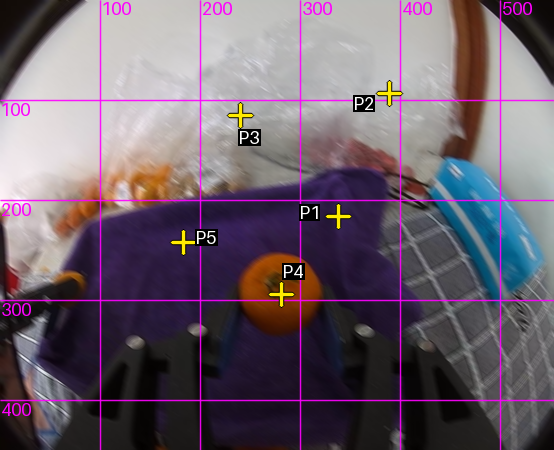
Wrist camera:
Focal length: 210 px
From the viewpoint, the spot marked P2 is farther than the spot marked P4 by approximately 15.6 cm.
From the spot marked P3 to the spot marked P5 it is 14.7 cm.
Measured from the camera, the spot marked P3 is 19.5 cm away.
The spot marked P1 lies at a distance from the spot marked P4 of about 10.1 cm.
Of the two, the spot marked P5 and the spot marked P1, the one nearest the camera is the spot marked P1.
